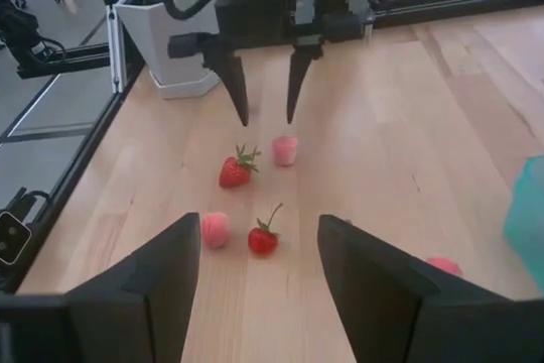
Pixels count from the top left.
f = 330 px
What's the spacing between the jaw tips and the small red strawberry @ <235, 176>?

10 inches

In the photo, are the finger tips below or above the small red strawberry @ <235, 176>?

below

